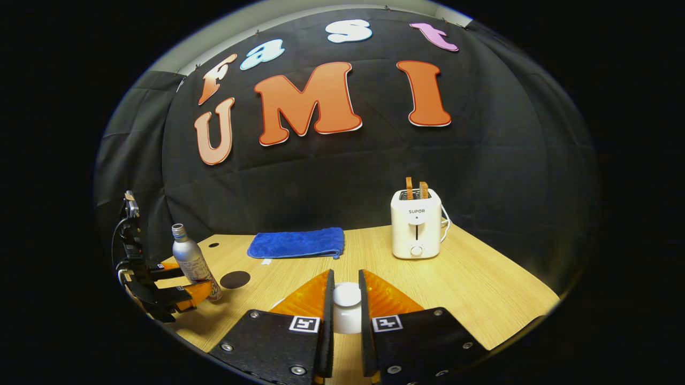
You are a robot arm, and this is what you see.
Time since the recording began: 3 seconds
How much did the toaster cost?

Can't tell from the photo

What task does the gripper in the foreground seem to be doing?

Grasping a white cylindrical object

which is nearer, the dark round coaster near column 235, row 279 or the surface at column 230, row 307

The surface at column 230, row 307

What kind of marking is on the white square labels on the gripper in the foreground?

Black blocky, code-like patterns

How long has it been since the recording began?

It has been 3 seconds since the recording began.

